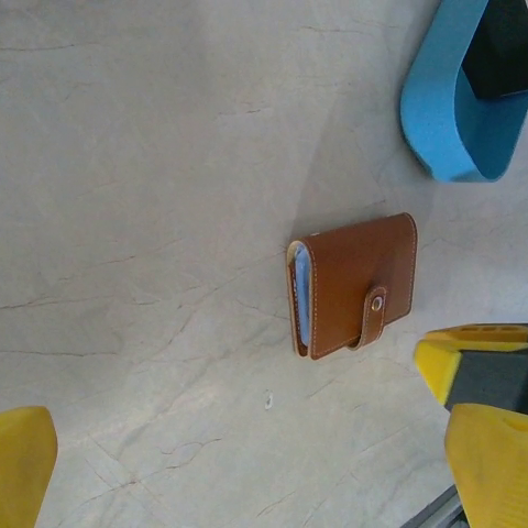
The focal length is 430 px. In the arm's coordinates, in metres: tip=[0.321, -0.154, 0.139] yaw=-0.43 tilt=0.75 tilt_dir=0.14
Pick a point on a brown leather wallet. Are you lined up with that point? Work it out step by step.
Brown leather wallet: at (363, 263)
Going straight down, the gripper lands at: (76, 330)
Error right in the image ≈ 0.168 m
Error up in the image ≈ 0.022 m
Image right, in the arm's axes = (cos(yaw), sin(yaw)) = (cos(-0.43), sin(-0.43)) = (0.909, -0.417)
Image up, in the arm's axes = (-sin(yaw), cos(yaw)) = (0.417, 0.909)
Move = error right · image right + error up · image up = 0.168 · (0.909, -0.417) + 0.022 · (0.417, 0.909) = (0.162, -0.050) m
Goal = tip + move = (0.321, -0.154) + (0.162, -0.050) = (0.483, -0.204) m
Length of the move = √(0.162² + (-0.050)²) = 0.170 m
Lined up (within 0.02 m)? 0.170 ≥ 0.02, so no
